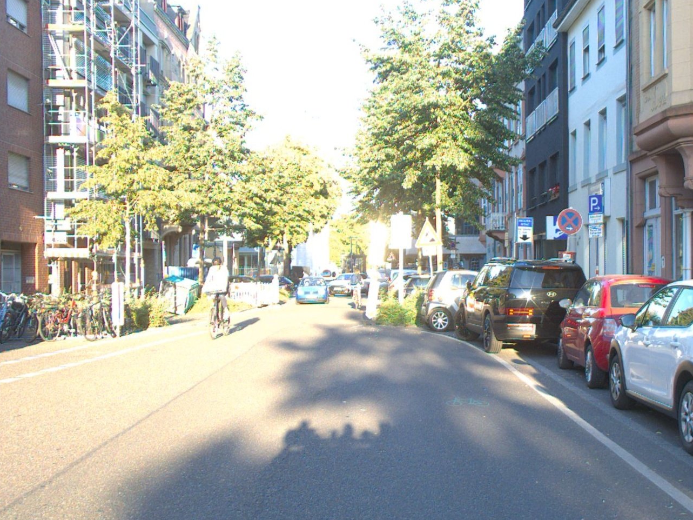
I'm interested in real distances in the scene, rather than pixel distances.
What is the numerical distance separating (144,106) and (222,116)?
10.9 m

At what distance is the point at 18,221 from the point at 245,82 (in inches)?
443

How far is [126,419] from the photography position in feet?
30.7

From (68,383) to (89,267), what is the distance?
1085 inches

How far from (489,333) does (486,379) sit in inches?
165

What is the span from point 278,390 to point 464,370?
340cm

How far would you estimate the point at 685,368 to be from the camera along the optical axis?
7.60 m

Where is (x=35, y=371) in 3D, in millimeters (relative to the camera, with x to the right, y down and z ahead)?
(-5238, 1788, 15122)

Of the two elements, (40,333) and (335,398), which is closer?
(335,398)

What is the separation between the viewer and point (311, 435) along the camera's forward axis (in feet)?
27.4

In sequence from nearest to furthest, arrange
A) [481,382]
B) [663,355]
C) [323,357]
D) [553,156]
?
[663,355], [481,382], [323,357], [553,156]

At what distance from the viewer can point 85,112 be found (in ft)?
119

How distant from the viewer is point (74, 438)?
27.9 feet

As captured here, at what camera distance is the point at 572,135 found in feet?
106

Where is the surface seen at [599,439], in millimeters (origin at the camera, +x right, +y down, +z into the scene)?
(2416, 1628, 8160)

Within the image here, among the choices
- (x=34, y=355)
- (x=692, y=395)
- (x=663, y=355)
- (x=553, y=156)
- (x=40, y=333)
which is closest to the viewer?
(x=692, y=395)

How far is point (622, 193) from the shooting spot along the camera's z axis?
2517 centimetres

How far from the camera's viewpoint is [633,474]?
6734 mm

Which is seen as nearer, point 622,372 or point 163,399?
point 622,372

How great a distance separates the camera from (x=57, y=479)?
6.67 metres

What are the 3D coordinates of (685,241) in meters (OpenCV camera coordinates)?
(7.51, -0.38, 18.89)

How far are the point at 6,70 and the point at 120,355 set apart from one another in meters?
17.6
